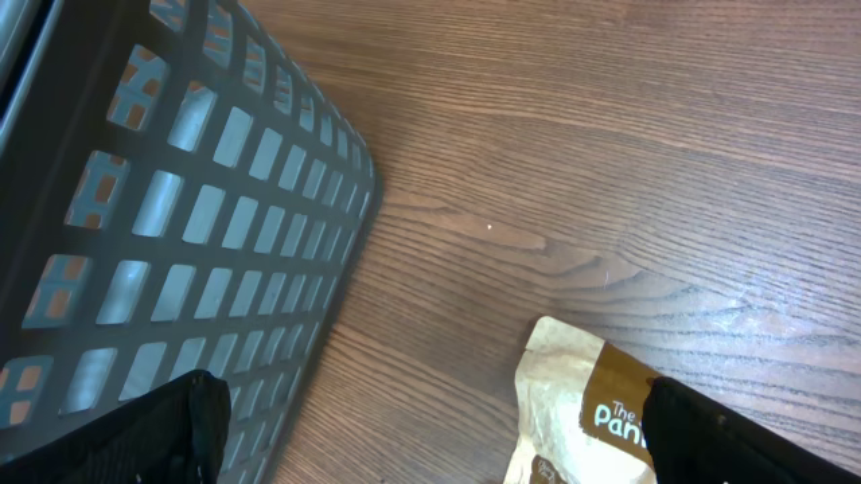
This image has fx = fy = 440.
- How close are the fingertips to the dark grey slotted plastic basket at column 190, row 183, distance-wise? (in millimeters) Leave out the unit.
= 137
